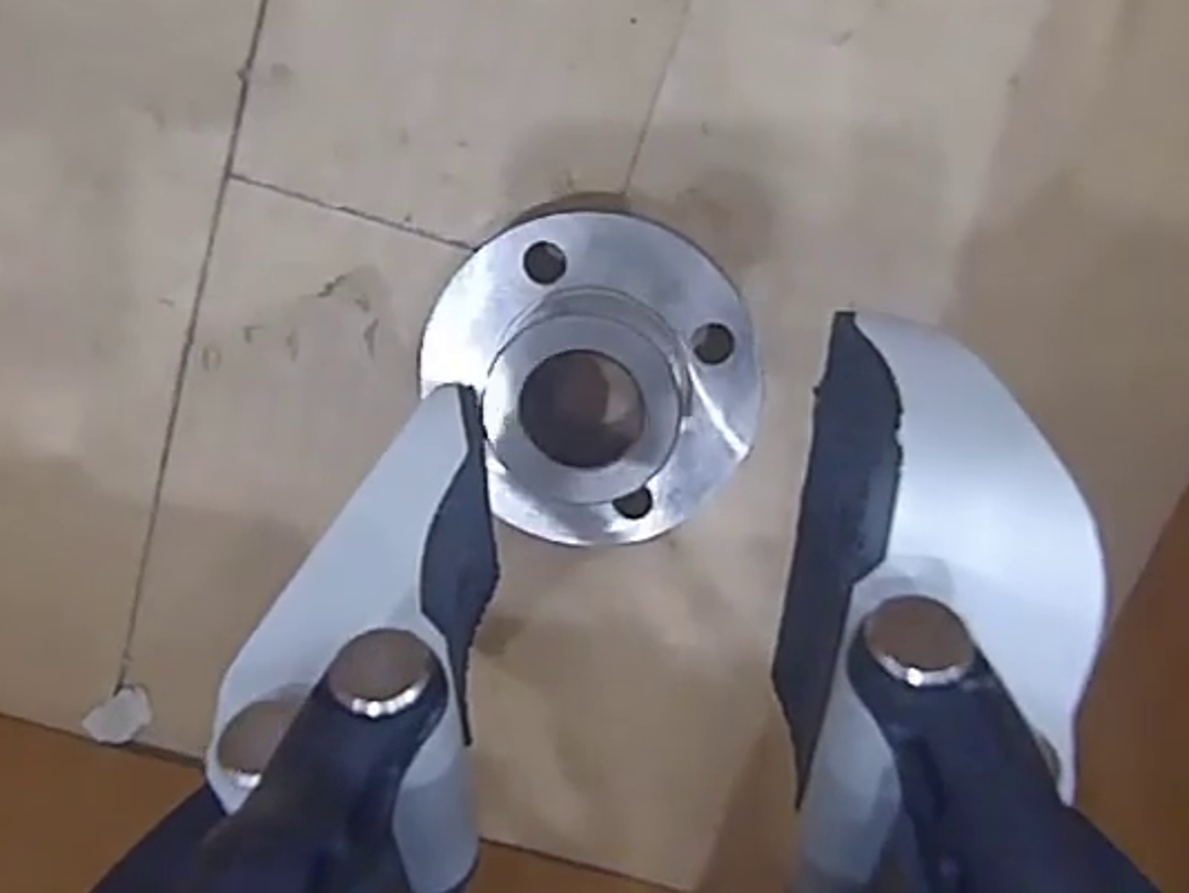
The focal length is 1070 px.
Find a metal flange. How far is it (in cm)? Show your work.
Pixel: (591, 408)
Endpoints: (515, 224), (684, 519)
Span in pixels = sqrt((684 - 515)^2 + (519 - 224)^2) = 340 px
Physical span ≈ 5.6 cm
Distance = focal length * physical span / span in pixels = 1070 * 5.6 / 340 = 17.6 cm
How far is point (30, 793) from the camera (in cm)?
18.5
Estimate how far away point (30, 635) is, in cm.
19.5
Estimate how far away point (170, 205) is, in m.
0.172
